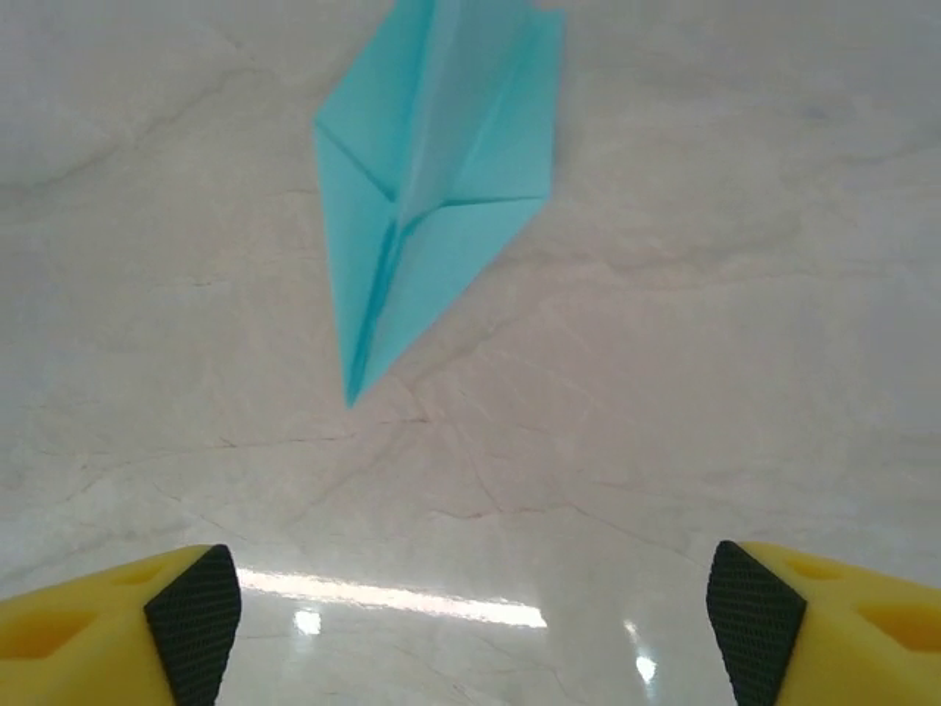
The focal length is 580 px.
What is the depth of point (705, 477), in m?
0.283
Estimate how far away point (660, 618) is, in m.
0.288
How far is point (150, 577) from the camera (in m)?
0.078
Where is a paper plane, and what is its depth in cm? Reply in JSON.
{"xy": [434, 193], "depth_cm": 27.5}
